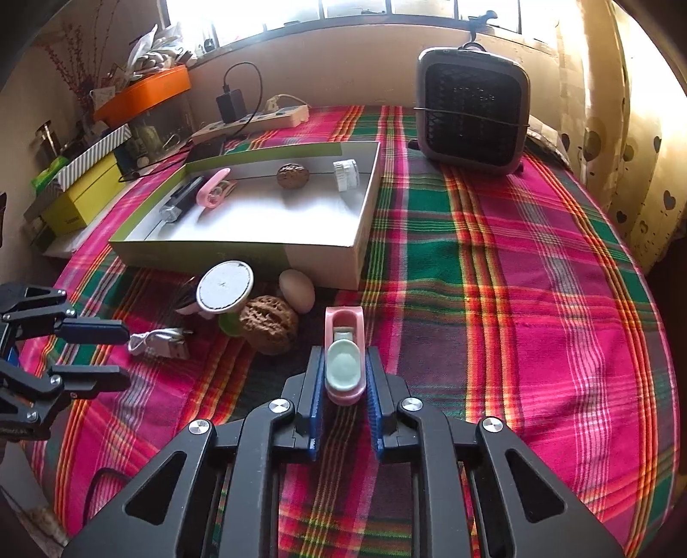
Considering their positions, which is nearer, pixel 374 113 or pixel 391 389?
pixel 391 389

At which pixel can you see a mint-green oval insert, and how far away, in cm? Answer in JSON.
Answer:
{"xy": [343, 364], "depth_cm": 10.7}

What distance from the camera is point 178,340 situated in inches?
5.29

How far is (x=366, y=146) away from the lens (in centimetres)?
21.6

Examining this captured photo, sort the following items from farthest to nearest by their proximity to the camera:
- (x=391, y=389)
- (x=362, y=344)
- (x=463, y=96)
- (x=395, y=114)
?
(x=395, y=114) → (x=463, y=96) → (x=362, y=344) → (x=391, y=389)

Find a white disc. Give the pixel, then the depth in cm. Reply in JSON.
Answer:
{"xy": [225, 287], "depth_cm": 12.8}

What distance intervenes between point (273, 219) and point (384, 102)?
451 mm

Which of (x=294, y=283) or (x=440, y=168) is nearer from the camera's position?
(x=294, y=283)

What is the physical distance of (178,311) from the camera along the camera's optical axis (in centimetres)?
14.1

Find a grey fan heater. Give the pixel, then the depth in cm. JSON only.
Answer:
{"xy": [472, 111], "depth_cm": 18.4}

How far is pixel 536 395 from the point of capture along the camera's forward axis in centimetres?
10.0

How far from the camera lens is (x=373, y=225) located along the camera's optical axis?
0.628ft

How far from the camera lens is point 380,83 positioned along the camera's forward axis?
428mm

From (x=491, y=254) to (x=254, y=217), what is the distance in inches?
7.52

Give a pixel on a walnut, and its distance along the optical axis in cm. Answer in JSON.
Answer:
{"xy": [268, 323], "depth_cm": 11.9}

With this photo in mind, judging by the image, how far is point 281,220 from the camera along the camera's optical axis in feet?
0.679

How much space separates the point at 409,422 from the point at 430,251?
0.397ft

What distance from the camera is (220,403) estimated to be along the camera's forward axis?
119 millimetres

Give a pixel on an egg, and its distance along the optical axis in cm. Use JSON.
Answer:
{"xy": [296, 289], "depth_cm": 13.3}

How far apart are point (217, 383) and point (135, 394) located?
6.8cm

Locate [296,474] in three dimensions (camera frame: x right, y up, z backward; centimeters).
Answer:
(-2.0, -8.3, -9.4)

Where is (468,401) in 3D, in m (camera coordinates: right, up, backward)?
(0.060, -0.054, -0.107)
